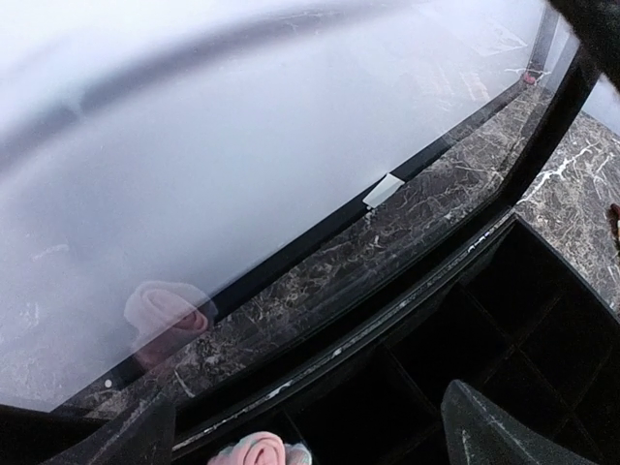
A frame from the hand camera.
Depth estimate for the spot at pixel column 568, row 295, please.
22.2 cm.

distance camera the spot at pixel column 451, row 42
32.5 cm.

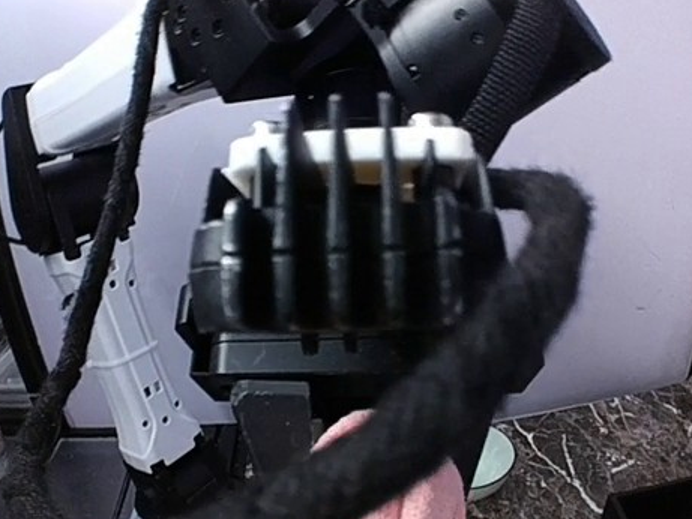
Depth estimate for the spot at pixel column 614, row 353, please.
67.8 cm.

distance camera the spot at pixel column 518, row 75
12.4 cm.

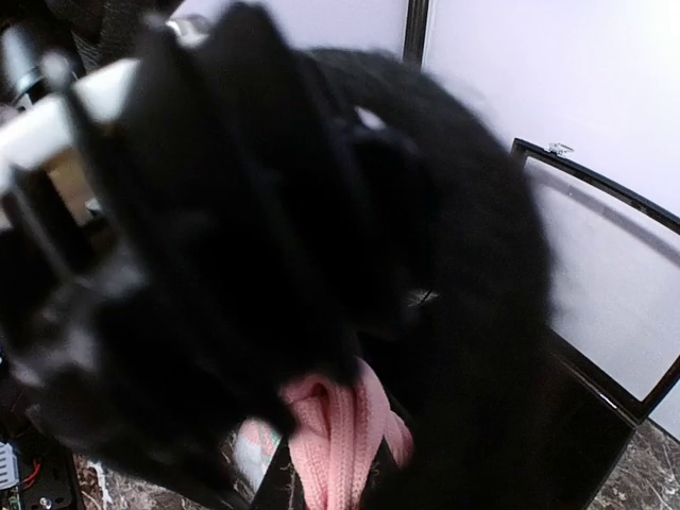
Depth estimate for the spot at pixel column 595, row 39, please.
37.0 cm.

distance camera the spot at pixel column 618, row 53
34.9 cm.

